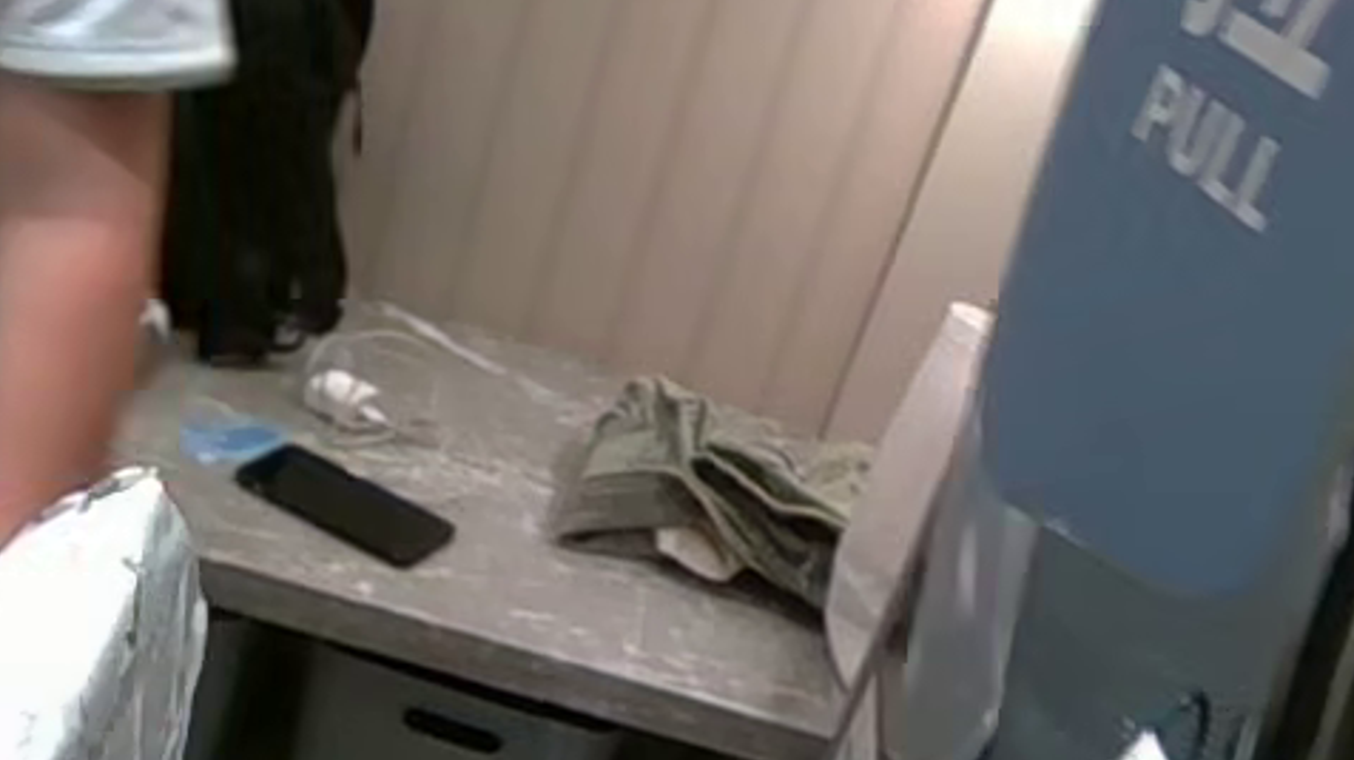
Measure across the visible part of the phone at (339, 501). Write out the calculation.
Real size ≈ 15.5 cm
Edges: (255, 458), (437, 551)
Size in pixels = √((437 - 255)² + (551 - 458)²) = 204 px
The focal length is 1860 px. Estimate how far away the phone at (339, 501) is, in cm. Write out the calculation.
Distance = focal length · real size / size in pixels = 1860 · 15.5 / 204 = 141.3 cm
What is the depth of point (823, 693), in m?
1.329
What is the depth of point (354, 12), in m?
1.460
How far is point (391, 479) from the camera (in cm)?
140.6
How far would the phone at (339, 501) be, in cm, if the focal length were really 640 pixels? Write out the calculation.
Distance = focal length · real size / size in pixels = 640 · 15.5 / 204 = 48.6 cm
